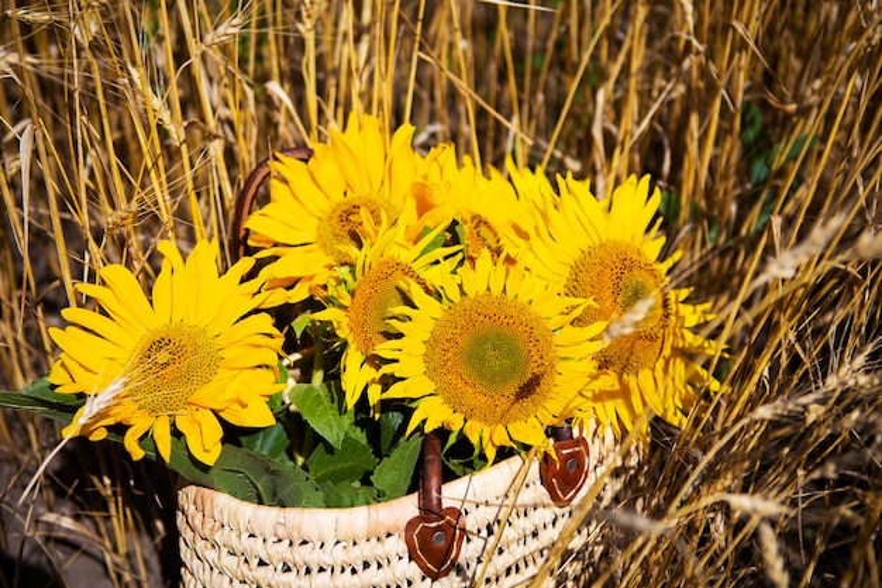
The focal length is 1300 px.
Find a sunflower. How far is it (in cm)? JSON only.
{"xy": [623, 295], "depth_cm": 97.1}
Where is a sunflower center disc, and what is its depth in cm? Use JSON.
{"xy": [619, 298], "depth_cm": 97.2}
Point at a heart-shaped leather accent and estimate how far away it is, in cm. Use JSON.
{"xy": [436, 540], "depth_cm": 89.2}
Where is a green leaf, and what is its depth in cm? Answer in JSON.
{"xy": [244, 475], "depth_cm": 94.6}
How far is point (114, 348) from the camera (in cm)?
93.0
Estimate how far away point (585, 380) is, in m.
0.919
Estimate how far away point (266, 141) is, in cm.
125.6
